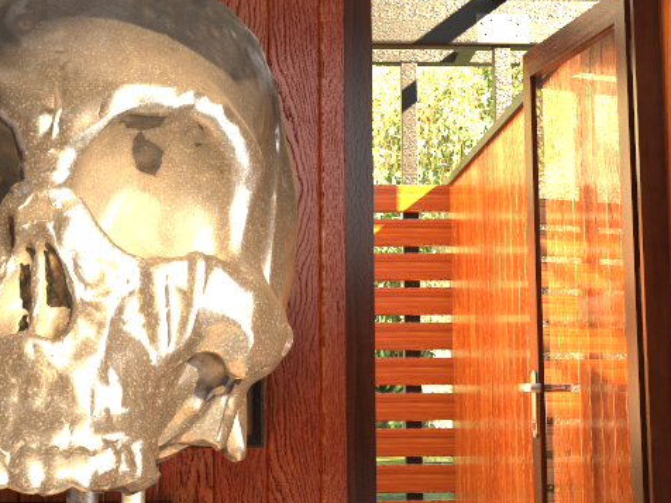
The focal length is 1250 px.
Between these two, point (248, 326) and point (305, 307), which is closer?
point (248, 326)

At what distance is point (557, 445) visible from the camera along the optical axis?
3388 mm

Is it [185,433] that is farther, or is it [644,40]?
[644,40]

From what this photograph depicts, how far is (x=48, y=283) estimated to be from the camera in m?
0.29

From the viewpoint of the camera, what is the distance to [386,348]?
6079mm

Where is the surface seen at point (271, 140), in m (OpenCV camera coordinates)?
(-0.02, -0.03, 0.36)

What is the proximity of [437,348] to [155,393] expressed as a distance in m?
5.84

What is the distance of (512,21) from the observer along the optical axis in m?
5.26

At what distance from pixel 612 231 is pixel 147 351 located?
2.89 meters

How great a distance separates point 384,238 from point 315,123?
10.8 feet

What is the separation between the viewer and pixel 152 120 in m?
0.30

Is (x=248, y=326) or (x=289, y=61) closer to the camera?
(x=248, y=326)

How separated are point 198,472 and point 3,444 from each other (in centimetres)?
257

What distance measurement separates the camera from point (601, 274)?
3.14 metres

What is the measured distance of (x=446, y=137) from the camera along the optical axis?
11532 millimetres

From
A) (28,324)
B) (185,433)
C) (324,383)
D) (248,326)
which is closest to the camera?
(28,324)

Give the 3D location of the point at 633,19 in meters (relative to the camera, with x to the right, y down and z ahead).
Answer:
(0.70, -0.55, 2.95)

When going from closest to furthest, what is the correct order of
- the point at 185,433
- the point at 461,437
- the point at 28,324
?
1. the point at 28,324
2. the point at 185,433
3. the point at 461,437

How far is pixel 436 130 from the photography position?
11.1 m

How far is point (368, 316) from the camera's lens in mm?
2829

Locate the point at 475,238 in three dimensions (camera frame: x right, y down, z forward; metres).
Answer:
(0.61, -0.06, 5.46)

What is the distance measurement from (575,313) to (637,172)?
512 mm

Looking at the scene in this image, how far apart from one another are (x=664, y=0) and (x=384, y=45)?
2.41m
